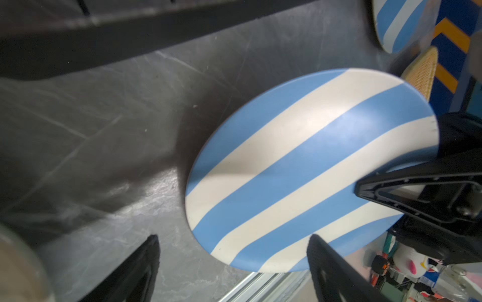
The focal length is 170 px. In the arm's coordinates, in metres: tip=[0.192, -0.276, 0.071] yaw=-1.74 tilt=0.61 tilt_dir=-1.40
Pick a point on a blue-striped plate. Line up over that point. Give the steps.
Blue-striped plate: at (340, 124)
Going straight down, the gripper lands at: (201, 205)
Error right in the image: about 0.076 m
Error up in the image: about 0.060 m
Image right, in the arm's axes = (cos(yaw), sin(yaw)) = (cos(-1.74), sin(-1.74)) = (-0.168, -0.986)
Image up, in the arm's axes = (-sin(yaw), cos(yaw)) = (0.986, -0.168)
Move = error right * image right + error up * image up = 0.076 * (-0.168, -0.986) + 0.060 * (0.986, -0.168) = (0.046, -0.085) m
New position = tip + move = (0.192, -0.276) + (0.046, -0.085) = (0.238, -0.361) m
Length of the move = sqrt(0.046^2 + (-0.085)^2) = 0.097 m
Lined up before the move (within 0.02 m)? 0.097 >= 0.02, so no
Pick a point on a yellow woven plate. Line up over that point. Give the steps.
Yellow woven plate: at (419, 73)
Going straight down, the gripper lands at: (201, 205)
Error right in the image: about 0.411 m
Error up in the image: about 0.114 m
Image right, in the arm's axes = (cos(yaw), sin(yaw)) = (cos(-1.74), sin(-1.74)) = (-0.168, -0.986)
Image up, in the arm's axes = (-sin(yaw), cos(yaw)) = (0.986, -0.168)
Move = error right * image right + error up * image up = 0.411 * (-0.168, -0.986) + 0.114 * (0.986, -0.168) = (0.043, -0.424) m
New position = tip + move = (0.192, -0.276) + (0.043, -0.424) = (0.235, -0.700) m
Length of the move = sqrt(0.043^2 + (-0.424)^2) = 0.426 m
Lined up before the move (within 0.02 m)? 0.426 >= 0.02, so no
